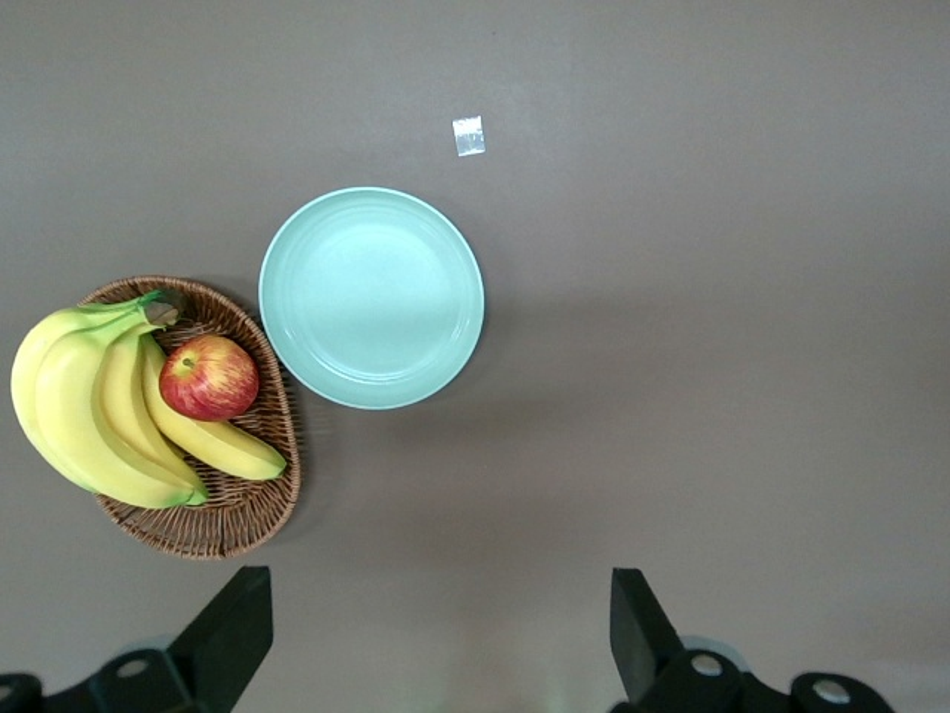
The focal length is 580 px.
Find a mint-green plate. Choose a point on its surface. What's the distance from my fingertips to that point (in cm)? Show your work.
Where the fingertips would meet: pixel (443, 580), depth ≈ 16.4 cm
Mint-green plate: pixel (371, 290), depth ≈ 52.4 cm
Ahead = object depth − fingertip depth = 52.4 − 16.4 = 36.0 cm
Right of the fingertips ≈ -8.8 cm
Down from the fingertips ≈ -12.8 cm
Straight-line distance = √(ahead² + right² + down²) = √(36.0² + (-8.8)² + (-12.8)²) = 39.2 cm
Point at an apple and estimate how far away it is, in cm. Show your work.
Position in the image: (210, 379)
Edges: (168, 357), (253, 400)
Apparent size = √((253 − 168)² + (400 − 357)²) = 95 px
Actual size ≈ 7.8 cm
Depth = focal length × actual size / apparent size = 580 × 7.8 / 95 = 47.6 cm
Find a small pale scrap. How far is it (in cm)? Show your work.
Position in the image: (469, 137)
Edges: (466, 118), (472, 153)
Apparent size = √((472 − 466)² + (153 − 118)²) = 36 px
Actual size ≈ 2.9 cm
Depth = focal length × actual size / apparent size = 580 × 2.9 / 36 = 46.7 cm
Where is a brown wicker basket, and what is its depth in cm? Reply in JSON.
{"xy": [242, 513], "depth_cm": 57.6}
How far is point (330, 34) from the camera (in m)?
0.472
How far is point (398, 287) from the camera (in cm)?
52.4
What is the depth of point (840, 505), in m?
0.592
